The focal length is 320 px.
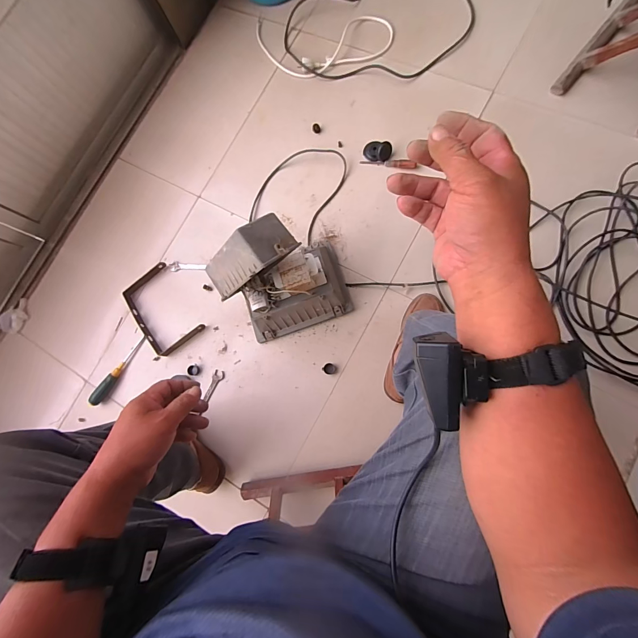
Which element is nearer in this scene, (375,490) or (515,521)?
(515,521)

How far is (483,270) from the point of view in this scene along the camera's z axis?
23.2cm

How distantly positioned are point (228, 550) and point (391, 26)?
1213mm

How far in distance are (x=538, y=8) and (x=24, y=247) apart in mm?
1538

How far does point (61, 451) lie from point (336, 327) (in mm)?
557

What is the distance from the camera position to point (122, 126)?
0.941 meters

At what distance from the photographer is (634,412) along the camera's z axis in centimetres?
66.0

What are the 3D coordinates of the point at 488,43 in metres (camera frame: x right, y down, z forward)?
(0.443, -0.719, 0.839)

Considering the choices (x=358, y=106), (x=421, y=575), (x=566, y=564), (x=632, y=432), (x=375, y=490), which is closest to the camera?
(x=566, y=564)

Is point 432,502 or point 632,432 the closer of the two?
point 432,502

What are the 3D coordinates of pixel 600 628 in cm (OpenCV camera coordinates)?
(15.0, 16.4, 17.1)

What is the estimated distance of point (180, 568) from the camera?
35.5 centimetres

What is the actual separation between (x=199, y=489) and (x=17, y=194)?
890mm

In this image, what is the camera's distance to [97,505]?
305 mm

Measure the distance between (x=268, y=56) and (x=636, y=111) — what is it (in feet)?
3.058

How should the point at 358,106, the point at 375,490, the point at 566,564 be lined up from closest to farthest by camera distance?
the point at 566,564
the point at 375,490
the point at 358,106

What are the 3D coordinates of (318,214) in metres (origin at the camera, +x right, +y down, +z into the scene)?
(-0.001, -0.275, 0.846)

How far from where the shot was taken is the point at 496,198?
218mm

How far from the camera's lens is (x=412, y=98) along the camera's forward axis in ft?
2.793

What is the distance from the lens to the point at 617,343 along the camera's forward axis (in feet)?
2.250

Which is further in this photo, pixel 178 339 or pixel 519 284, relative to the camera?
pixel 178 339

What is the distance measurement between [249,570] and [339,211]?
0.760 m

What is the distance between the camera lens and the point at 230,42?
3.075 ft
